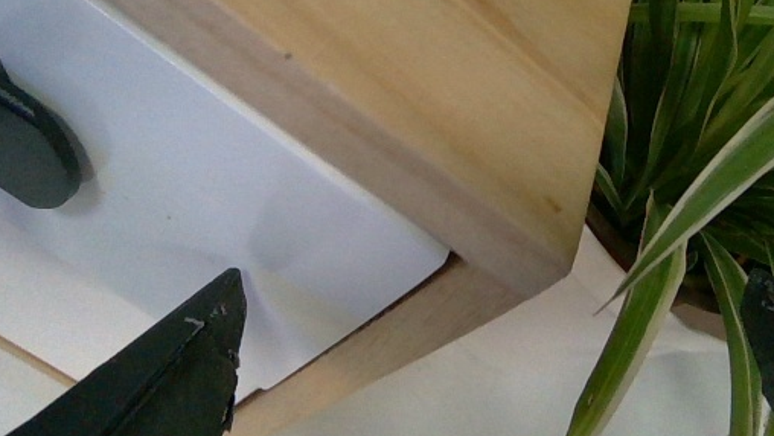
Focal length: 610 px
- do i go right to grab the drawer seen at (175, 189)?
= Nope
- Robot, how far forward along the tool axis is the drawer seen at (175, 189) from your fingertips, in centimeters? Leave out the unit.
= 0.6
